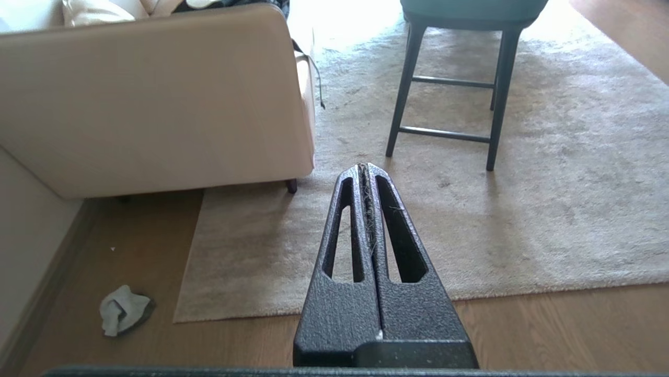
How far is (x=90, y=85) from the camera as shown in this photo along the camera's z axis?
793 mm

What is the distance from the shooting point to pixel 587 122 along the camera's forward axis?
1.343m

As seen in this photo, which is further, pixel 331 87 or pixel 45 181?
pixel 331 87

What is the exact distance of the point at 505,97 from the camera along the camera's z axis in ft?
3.419

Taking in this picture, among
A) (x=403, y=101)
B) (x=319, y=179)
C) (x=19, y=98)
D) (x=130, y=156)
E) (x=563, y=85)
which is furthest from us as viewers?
(x=563, y=85)

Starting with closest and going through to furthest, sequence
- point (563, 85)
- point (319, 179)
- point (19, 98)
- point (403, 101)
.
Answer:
point (19, 98) < point (403, 101) < point (319, 179) < point (563, 85)

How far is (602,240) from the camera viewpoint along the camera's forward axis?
1.020 meters

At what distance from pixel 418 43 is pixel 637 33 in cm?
155.1

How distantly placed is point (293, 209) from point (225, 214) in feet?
0.799

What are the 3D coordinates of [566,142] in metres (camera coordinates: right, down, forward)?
(0.891, -0.186, 1.282)

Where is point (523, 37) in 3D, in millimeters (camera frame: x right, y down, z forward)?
(1005, -816, 1778)

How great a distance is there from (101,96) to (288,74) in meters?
0.460

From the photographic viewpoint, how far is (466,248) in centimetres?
103.2

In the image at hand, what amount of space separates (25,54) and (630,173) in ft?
5.838

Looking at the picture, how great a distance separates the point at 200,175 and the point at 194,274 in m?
0.312

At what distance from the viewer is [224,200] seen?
4.051ft

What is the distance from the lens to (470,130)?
4.471ft

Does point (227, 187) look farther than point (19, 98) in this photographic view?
Yes

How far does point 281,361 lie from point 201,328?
264 millimetres

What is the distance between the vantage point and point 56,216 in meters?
1.086

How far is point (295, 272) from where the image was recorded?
1031mm

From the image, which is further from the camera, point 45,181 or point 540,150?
point 540,150

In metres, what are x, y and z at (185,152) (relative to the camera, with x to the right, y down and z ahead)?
(-0.433, -0.112, 0.970)
